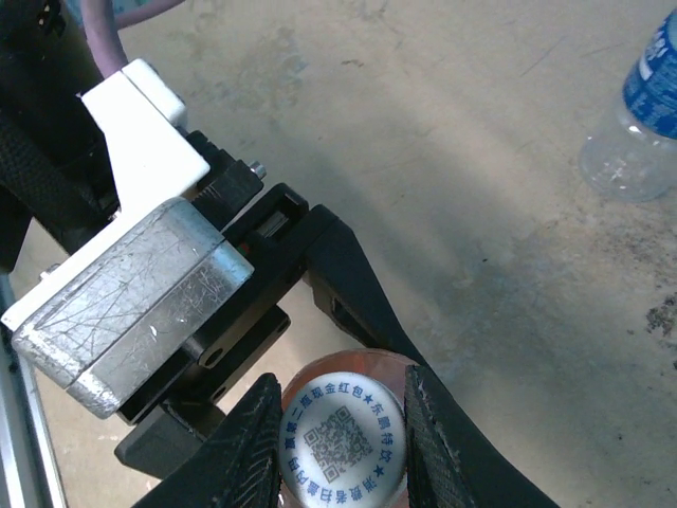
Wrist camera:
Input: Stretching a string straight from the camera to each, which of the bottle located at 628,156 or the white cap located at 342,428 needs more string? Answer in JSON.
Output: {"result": "the bottle"}
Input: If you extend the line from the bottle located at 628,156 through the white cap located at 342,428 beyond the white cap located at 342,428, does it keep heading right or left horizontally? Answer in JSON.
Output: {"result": "left"}
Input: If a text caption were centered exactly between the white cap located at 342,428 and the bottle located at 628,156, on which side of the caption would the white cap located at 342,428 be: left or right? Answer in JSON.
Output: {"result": "left"}
